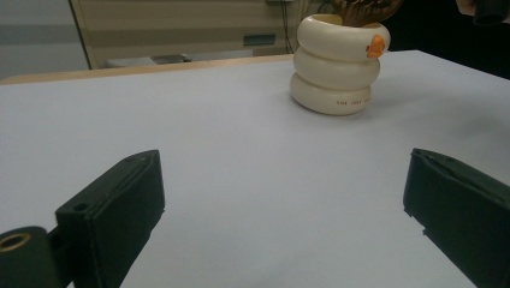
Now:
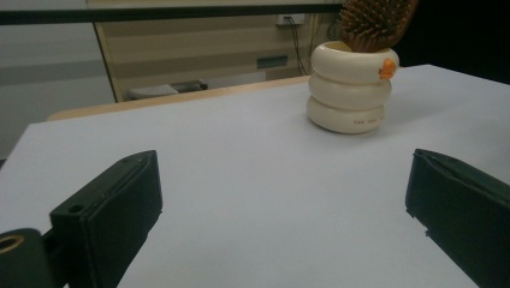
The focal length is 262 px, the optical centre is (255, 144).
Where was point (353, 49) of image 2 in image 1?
[343, 21]
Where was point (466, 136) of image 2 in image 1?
[450, 123]
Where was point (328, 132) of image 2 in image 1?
[311, 112]
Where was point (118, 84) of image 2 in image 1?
[93, 53]
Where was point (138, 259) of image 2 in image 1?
hidden
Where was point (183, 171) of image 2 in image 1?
[150, 147]
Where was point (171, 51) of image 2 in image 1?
[152, 20]
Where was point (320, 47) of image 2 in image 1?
[308, 19]
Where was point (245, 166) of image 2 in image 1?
[220, 144]
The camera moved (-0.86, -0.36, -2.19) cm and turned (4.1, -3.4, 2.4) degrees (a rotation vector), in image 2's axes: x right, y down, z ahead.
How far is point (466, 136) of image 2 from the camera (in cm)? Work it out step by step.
Match in image 1: (450, 123)
Lens distortion: small
Corrected for the turn = (450, 123) rotated by (-4.1, 3.4, -2.4) degrees = (474, 132)
Disparity in x = 474 - 466 = 8 px, too small to triangulate
Depth ~ 32.9 cm
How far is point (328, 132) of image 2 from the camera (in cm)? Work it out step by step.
Match in image 1: (311, 112)
Lens distortion: small
Corrected for the turn = (311, 112) rotated by (-4.1, 3.4, -2.4) degrees = (326, 128)
Disparity in y = 128 - 132 = -4 px, too small to triangulate
Depth ~ 33.8 cm
